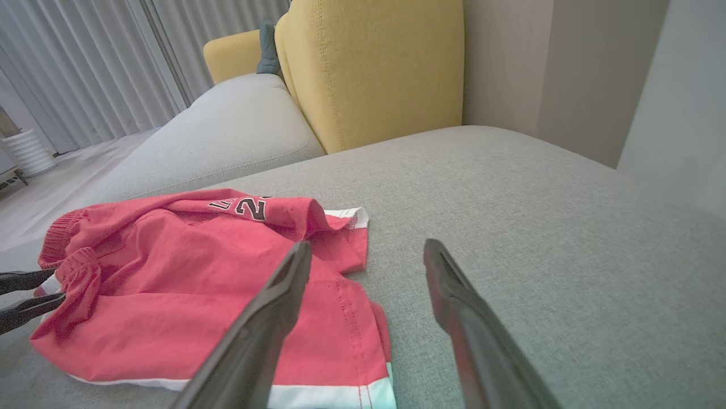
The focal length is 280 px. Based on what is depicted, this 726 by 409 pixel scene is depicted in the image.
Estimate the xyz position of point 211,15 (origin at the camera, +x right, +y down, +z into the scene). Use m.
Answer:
(-1.575, -2.202, 2.820)

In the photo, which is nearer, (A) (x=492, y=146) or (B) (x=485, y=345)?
(B) (x=485, y=345)

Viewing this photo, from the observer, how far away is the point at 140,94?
295.3cm

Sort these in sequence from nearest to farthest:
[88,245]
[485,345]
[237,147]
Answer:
[485,345] < [88,245] < [237,147]

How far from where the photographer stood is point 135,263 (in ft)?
0.764

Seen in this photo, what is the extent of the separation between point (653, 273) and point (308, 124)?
33.18 inches

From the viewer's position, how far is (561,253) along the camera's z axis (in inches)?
8.28

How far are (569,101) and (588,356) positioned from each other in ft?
1.598

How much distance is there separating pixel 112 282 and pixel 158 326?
9.1 centimetres

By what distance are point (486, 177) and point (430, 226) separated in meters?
0.109

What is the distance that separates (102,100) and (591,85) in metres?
4.157

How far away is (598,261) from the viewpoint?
201 millimetres

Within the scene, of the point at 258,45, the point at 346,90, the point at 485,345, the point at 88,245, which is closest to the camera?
the point at 485,345

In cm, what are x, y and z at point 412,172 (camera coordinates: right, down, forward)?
(6.0, -6.5, 33.7)

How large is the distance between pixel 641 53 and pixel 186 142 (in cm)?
96.9

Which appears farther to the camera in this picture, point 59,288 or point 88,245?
point 88,245

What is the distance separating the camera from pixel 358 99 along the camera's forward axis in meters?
0.539

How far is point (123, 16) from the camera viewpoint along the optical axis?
8.538 ft

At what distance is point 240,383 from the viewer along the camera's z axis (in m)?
0.061

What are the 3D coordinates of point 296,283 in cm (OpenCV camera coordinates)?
(-2.2, 1.8, 9.0)

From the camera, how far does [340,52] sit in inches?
19.45

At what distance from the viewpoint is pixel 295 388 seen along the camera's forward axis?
6.11 inches

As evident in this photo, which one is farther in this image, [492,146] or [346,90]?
[346,90]
